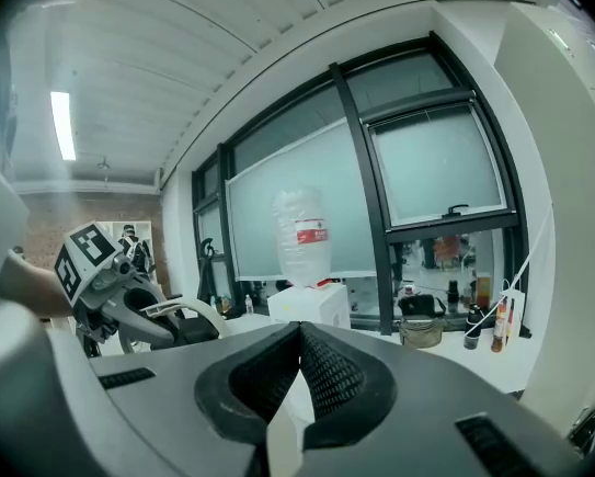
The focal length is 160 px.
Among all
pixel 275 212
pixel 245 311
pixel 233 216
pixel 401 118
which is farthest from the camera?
pixel 233 216

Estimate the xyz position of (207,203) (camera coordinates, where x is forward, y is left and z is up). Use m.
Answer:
(2.148, 1.267, 0.498)

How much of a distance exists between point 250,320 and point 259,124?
2.144m

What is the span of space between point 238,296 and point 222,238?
727mm

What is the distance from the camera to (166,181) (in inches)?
103.72

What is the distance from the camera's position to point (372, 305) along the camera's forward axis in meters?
1.158

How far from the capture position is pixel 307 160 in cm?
133.1

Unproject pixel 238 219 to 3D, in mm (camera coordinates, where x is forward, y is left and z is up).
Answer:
(1877, 696, 220)

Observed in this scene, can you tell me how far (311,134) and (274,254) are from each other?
1151 millimetres

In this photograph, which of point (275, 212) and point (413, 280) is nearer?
point (275, 212)

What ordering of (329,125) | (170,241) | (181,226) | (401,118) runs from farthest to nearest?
(170,241) → (181,226) → (329,125) → (401,118)

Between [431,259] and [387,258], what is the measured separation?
38.1 cm

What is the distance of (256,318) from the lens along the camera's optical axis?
1.576 m

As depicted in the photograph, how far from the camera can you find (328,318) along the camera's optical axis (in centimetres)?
63.2

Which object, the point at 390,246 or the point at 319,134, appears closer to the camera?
the point at 390,246

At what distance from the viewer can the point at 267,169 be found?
5.198 ft

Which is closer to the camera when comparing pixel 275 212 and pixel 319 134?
pixel 275 212

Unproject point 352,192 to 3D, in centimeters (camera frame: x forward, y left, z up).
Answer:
(113.9, -39.6, 33.5)

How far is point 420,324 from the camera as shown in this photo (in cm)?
76.0

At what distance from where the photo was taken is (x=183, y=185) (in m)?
2.344

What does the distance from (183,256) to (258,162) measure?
5.859 ft

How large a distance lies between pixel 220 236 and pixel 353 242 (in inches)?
66.88

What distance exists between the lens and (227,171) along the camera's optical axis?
78.60 inches
